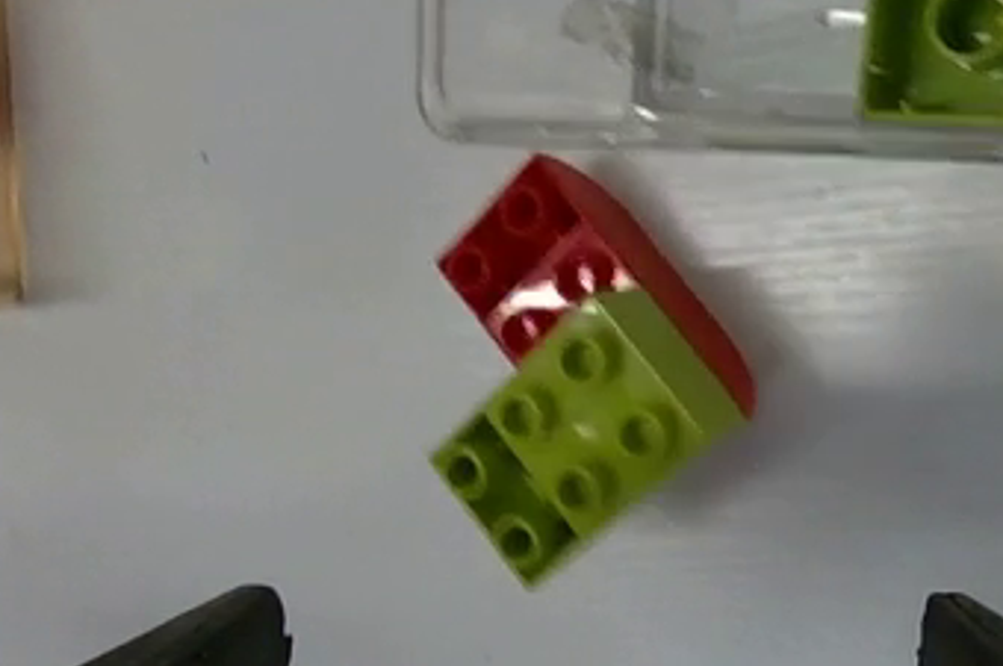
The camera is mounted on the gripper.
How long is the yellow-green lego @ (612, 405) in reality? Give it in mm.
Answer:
49 millimetres
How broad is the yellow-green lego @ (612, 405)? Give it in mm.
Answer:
31 millimetres
